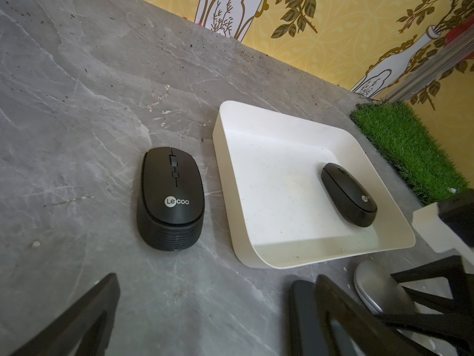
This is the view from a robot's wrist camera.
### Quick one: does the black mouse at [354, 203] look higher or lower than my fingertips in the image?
higher

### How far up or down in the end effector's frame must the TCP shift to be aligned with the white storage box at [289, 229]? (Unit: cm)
down: 7.9

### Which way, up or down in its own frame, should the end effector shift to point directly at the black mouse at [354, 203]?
down

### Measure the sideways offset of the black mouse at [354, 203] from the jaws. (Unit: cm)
right: 19.7

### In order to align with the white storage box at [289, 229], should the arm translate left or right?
right

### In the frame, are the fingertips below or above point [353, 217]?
below

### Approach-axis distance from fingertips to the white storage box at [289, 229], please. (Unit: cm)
12.5

